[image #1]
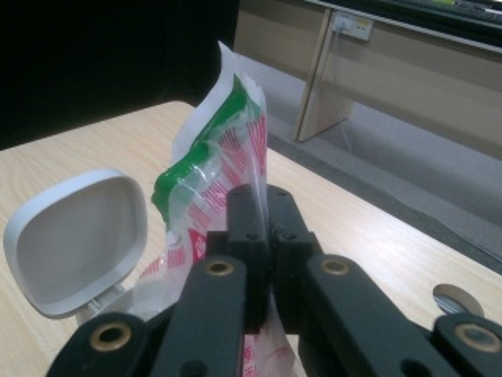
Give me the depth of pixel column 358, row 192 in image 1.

1.70 m

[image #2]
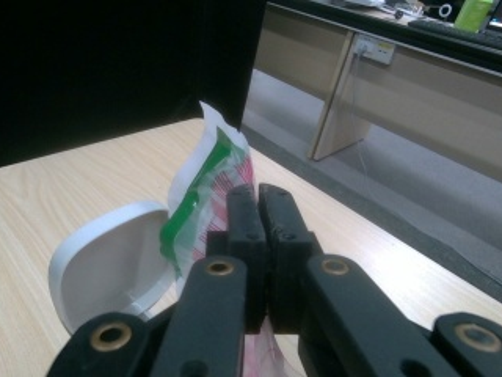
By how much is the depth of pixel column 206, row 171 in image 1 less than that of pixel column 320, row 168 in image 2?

1.80 m

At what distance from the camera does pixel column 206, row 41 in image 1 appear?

1.28 m

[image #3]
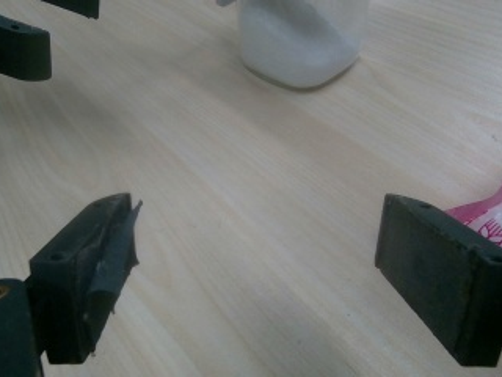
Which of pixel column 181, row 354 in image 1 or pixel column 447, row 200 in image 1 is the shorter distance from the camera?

Pixel column 181, row 354 in image 1

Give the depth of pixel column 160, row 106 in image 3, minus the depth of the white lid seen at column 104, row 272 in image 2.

0.05 m

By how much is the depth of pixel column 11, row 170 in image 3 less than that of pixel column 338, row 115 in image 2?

1.64 m

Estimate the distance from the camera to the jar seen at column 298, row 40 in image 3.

0.20 m

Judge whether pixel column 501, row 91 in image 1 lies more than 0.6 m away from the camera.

Yes

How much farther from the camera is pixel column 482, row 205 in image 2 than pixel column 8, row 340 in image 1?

1.69 m

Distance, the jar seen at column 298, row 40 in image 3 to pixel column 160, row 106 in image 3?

0.10 m

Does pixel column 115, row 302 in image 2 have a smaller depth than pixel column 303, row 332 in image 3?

No

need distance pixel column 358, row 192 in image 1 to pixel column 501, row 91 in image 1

0.66 m

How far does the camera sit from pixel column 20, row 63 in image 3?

0.14 m

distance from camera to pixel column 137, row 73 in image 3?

0.25 m

